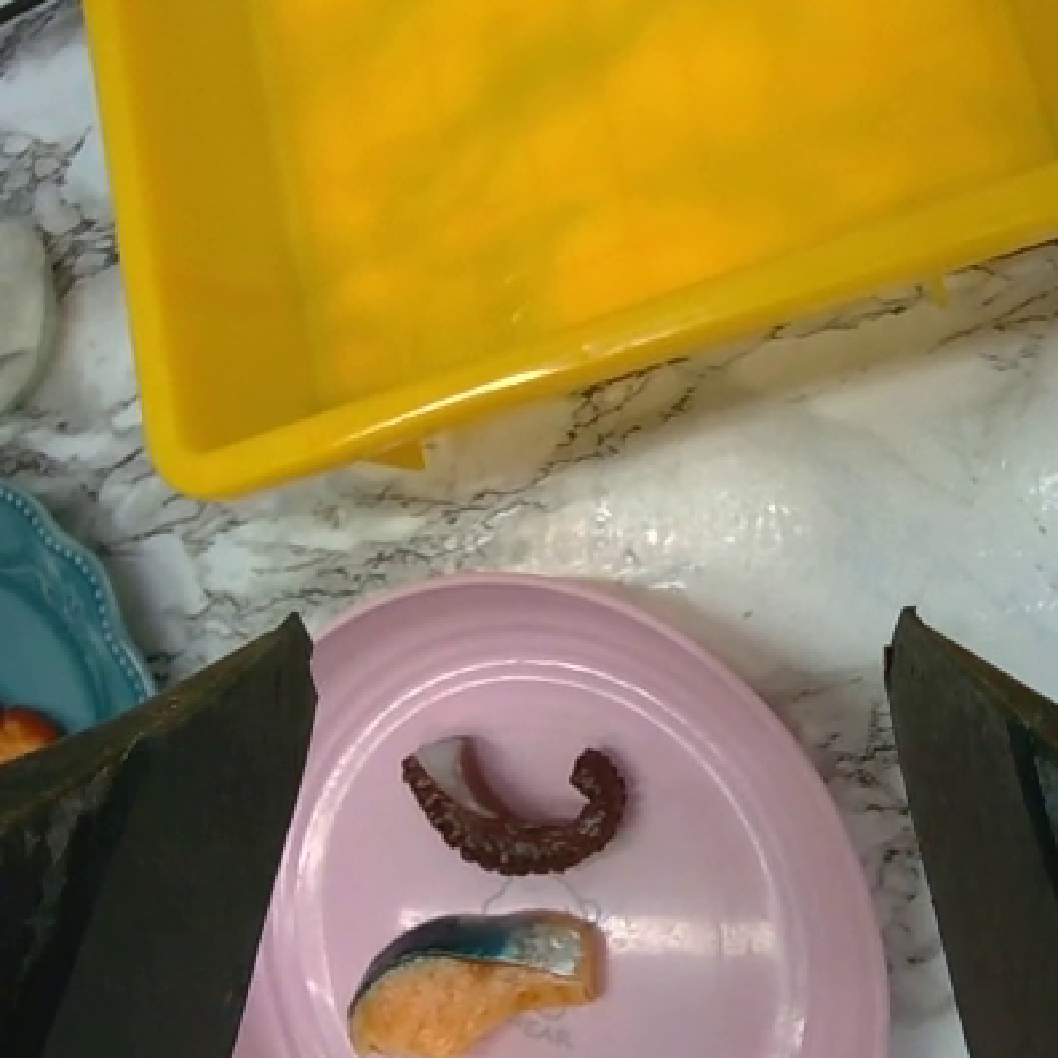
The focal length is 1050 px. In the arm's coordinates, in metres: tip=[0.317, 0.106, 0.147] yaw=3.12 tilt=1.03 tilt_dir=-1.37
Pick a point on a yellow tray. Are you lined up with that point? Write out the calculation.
Yellow tray: at (468, 142)
Where the gripper would land if lowered vertically: (795, 644)
Gap right in the image ≈ -0.091 m
Gap up in the image ≈ 0.150 m
Image right, in the arm's axes = (cos(yaw), sin(yaw)) = (cos(3.12), sin(3.12)) = (-1.000, 0.022)
Image up, in the arm's axes = (-sin(yaw), cos(yaw)) = (-0.022, -1.000)
Move = gap right · image right + gap up · image up = -0.091 · (-1.000, 0.022) + 0.150 · (-0.022, -1.000) = (0.088, -0.152) m
Target = tip + move = (0.317, 0.106) + (0.088, -0.152) = (0.405, -0.046) m
Length of the move = √(0.088² + (-0.152)²) = 0.176 m
Lined up (within 0.02 m)? 0.176 ≥ 0.02, so no
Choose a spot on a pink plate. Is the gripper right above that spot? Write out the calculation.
Pink plate: at (736, 1029)
Where the gripper would land if lowered vertically: (795, 644)
Gap right in the image ≈ -0.019 m
Gap up in the image ≈ -0.098 m
Image right, in the arm's axes = (cos(yaw), sin(yaw)) = (cos(3.12), sin(3.12)) = (-1.000, 0.022)
Image up, in the arm's axes = (-sin(yaw), cos(yaw)) = (-0.022, -1.000)
Move = gap right · image right + gap up · image up = -0.019 · (-1.000, 0.022) + (-0.098) · (-0.022, -1.000) = (0.021, 0.098) m
Target = tip + move = (0.317, 0.106) + (0.021, 0.098) = (0.338, 0.204) m
Length of the move = √(0.021² + 0.098²) = 0.100 m
Lined up (within 0.02 m)? 0.100 ≥ 0.02, so no
